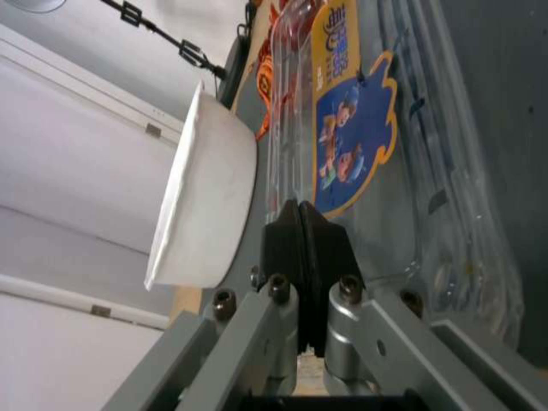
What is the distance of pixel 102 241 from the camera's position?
40.30 inches

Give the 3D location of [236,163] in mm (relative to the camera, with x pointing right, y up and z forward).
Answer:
(-48, 41, 340)

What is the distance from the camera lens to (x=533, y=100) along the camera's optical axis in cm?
10.2

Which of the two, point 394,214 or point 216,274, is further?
point 216,274

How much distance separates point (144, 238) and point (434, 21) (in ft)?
3.585

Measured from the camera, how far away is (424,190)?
0.133m

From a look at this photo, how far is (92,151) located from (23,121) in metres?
0.183

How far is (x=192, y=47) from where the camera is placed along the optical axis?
0.676 metres

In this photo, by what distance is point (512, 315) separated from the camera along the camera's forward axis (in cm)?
9.3

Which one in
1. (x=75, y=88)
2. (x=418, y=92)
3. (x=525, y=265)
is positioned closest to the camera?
(x=525, y=265)

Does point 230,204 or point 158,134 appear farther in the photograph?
point 158,134

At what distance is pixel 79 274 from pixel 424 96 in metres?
1.038

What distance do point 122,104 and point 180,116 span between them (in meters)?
0.220

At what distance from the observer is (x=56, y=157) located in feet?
2.836

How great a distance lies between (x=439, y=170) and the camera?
0.128 m

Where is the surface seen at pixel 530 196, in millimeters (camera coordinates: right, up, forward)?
(89, 3, 96)

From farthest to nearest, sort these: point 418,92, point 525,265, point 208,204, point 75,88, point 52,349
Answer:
point 75,88 → point 52,349 → point 208,204 → point 418,92 → point 525,265

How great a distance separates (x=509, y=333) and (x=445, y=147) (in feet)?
0.207

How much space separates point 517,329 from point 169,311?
835 millimetres

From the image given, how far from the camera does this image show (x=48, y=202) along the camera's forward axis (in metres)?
0.935

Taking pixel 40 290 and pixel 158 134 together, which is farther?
pixel 158 134

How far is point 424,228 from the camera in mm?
128

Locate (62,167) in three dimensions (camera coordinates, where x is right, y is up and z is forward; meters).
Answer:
(-0.680, 0.099, 0.881)
